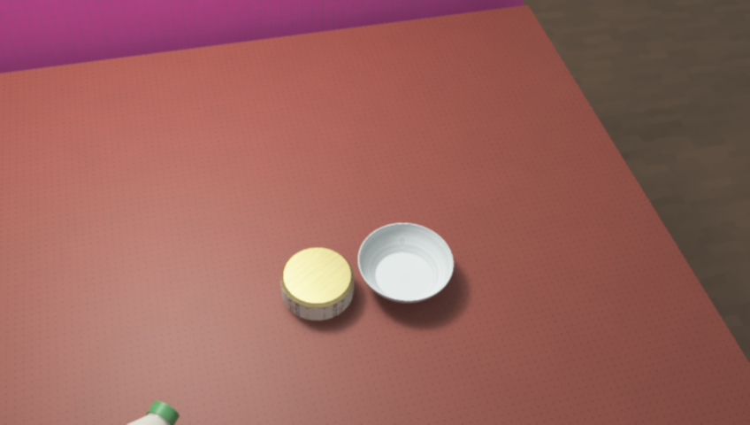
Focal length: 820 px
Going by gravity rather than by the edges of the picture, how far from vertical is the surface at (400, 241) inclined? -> 40°.
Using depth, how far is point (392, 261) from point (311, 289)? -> 0.12m.
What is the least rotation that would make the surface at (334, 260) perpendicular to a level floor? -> 90°.
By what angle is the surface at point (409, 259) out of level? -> 0°.
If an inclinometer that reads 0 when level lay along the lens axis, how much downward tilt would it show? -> 51°.
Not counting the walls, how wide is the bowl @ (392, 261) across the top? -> 0.11m.
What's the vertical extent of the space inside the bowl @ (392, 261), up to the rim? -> 0.03m.
